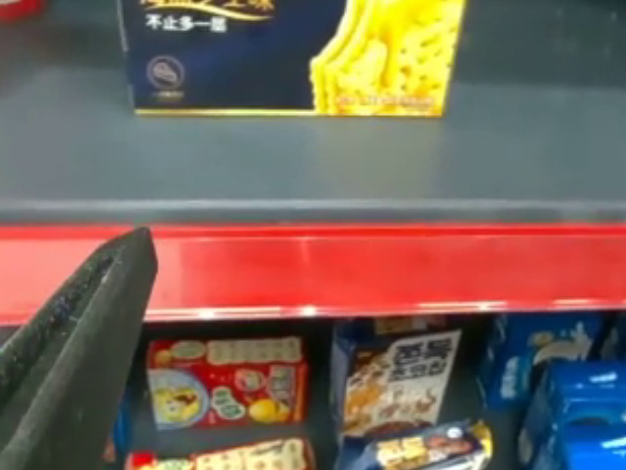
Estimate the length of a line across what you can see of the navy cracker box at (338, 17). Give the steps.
True size: about 15.4 cm
Opposite edges: (120, 17), (460, 17)
Apparent size = 460 - 120 = 340 px
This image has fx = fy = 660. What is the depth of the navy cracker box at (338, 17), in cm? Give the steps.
Depth = focal length * true size / apparent size = 660 * 15.4 / 340 = 29.9 cm
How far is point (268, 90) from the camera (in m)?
0.320
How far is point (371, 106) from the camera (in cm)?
33.3
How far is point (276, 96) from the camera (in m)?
0.322
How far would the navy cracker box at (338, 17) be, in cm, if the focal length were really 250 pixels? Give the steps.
Depth = focal length * true size / apparent size = 250 * 15.4 / 340 = 11.3 cm
